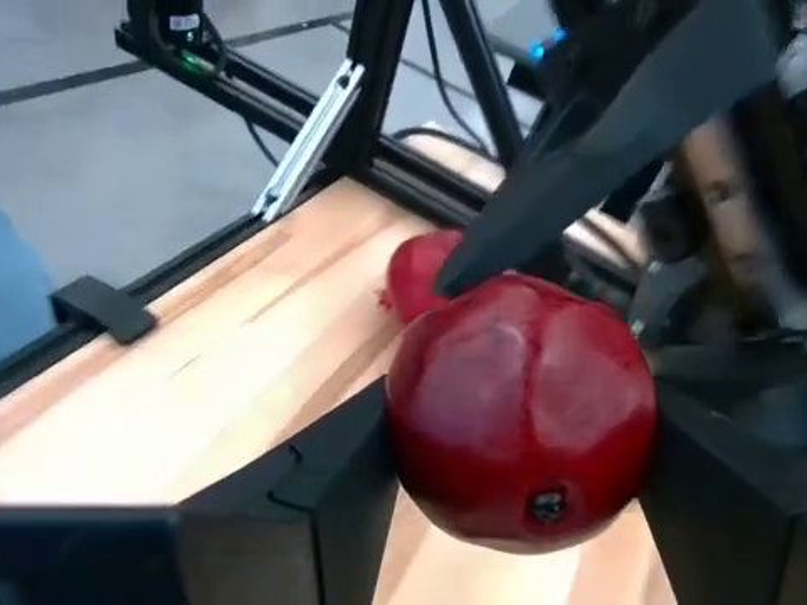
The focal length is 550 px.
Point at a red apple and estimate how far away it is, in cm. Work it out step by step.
Location: (523, 389)
Edge pixels: (388, 381), (649, 447)
Span in pixels = √((649 - 388)² + (447 - 381)²) = 269 px
True span ≈ 4.2 cm
Depth = focal length · true span / span in pixels = 550 · 4.2 / 269 = 8.6 cm
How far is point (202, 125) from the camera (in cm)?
188.2
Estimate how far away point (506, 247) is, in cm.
9.7
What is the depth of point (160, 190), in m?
1.59
